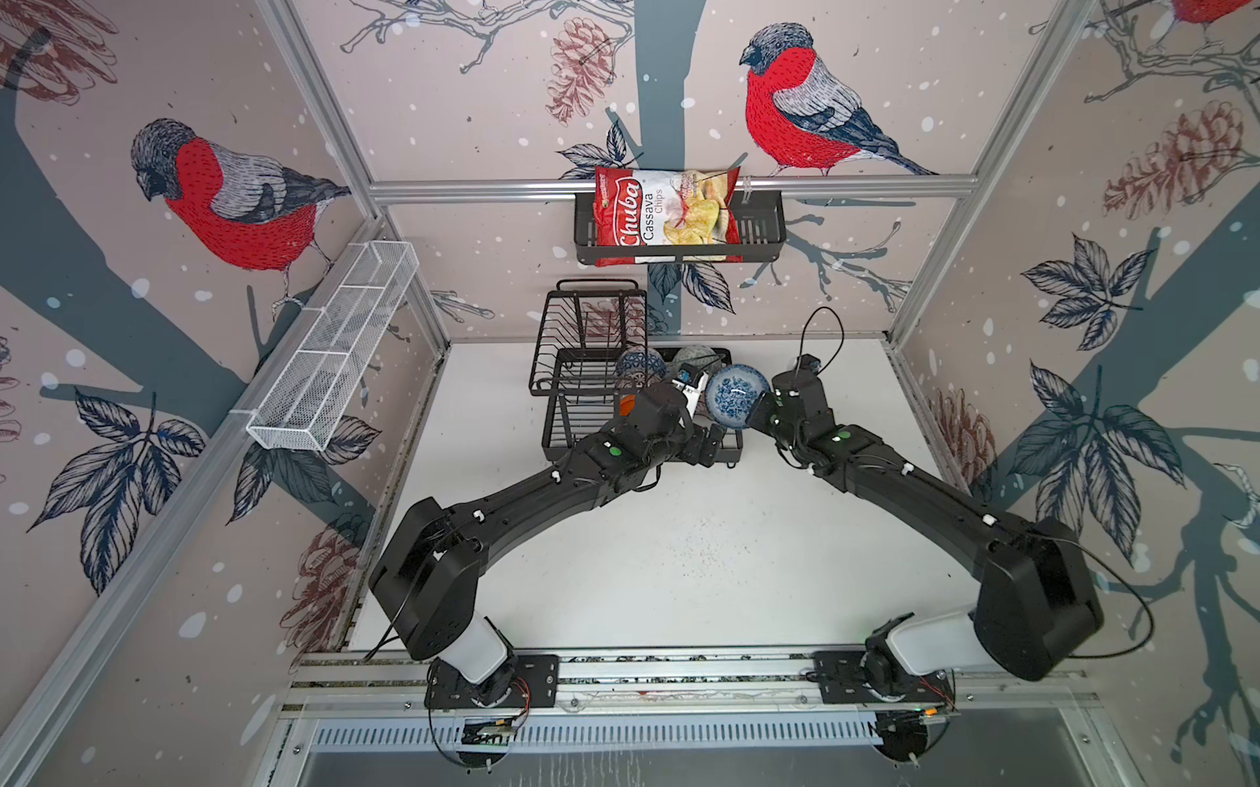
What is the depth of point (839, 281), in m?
1.177
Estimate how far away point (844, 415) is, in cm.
109.9
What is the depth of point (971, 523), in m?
0.471
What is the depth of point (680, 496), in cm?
95.9
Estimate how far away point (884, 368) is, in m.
1.205
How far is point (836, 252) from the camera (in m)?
1.118
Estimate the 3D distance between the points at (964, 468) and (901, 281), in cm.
46.4
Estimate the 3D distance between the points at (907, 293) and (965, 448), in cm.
40.3
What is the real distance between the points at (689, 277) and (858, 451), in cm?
69.2
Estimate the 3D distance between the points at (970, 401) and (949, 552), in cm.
64.6
